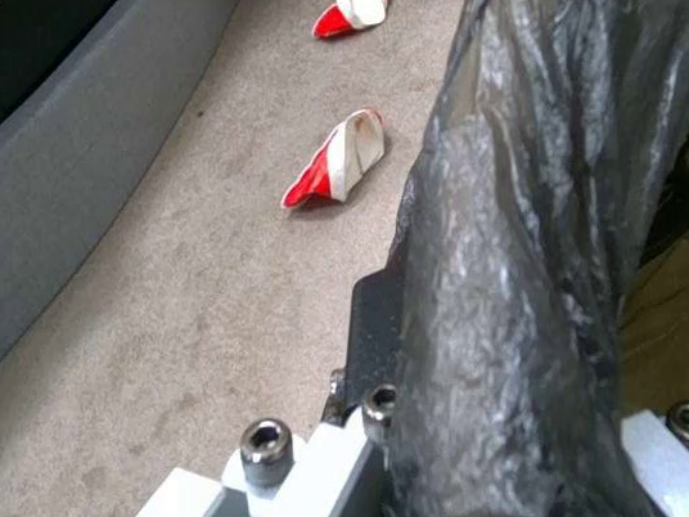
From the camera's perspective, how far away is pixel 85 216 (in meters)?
0.848

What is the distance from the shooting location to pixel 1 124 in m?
0.763

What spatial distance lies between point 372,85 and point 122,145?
0.351 meters

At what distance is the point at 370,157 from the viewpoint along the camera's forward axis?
76.6cm

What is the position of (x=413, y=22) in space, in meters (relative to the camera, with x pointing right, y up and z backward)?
(0.109, 0.277, -0.962)

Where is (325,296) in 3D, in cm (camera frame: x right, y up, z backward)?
(-1.8, -2.9, -65.7)

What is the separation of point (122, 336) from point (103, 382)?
0.051m

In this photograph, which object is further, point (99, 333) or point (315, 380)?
point (99, 333)

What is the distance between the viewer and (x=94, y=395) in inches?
27.39

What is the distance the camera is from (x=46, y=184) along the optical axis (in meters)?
0.799

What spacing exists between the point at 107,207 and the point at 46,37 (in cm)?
17.9

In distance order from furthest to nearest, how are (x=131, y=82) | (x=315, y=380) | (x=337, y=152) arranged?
(x=131, y=82) → (x=337, y=152) → (x=315, y=380)

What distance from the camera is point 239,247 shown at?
75.8 cm

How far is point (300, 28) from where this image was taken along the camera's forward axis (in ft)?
3.533

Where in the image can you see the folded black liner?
(563, 126)

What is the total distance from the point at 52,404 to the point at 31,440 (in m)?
0.034

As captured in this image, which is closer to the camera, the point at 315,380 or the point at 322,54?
the point at 315,380

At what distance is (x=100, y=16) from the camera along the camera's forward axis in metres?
0.877
